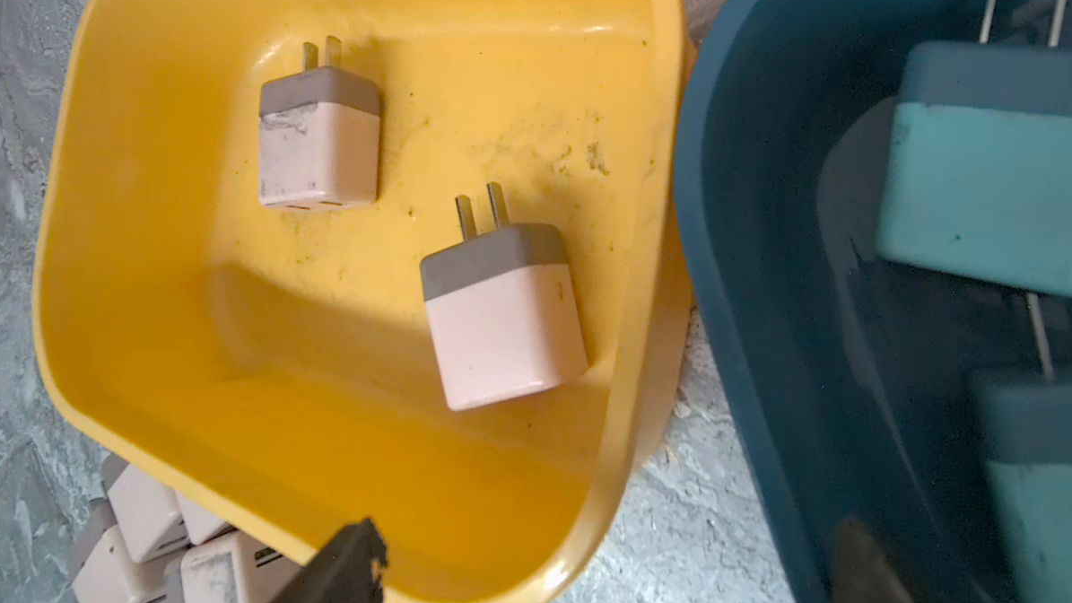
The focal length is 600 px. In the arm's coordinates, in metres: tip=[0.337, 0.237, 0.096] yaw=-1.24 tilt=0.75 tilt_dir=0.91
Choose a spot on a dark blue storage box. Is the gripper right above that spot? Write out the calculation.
Dark blue storage box: pixel (758, 132)
Where the gripper would land: (754, 459)
Offset right in the picture: about 0.013 m
Offset up in the picture: about 0.074 m
Picture right, in the arm's axes = (cos(yaw), sin(yaw)) = (cos(-1.24), sin(-1.24)) = (0.325, -0.946)
Picture up, in the arm's axes = (-sin(yaw), cos(yaw)) = (0.946, 0.325)
Move = offset right * picture right + offset up * picture up = 0.013 * (0.325, -0.946) + 0.074 * (0.946, 0.325) = (0.074, 0.012) m
Goal = tip + move = (0.337, 0.237) + (0.074, 0.012) = (0.411, 0.249) m
Length of the move = sqrt(0.074^2 + 0.012^2) = 0.075 m
Lined up (within 0.02 m)? 0.075 >= 0.02, so no
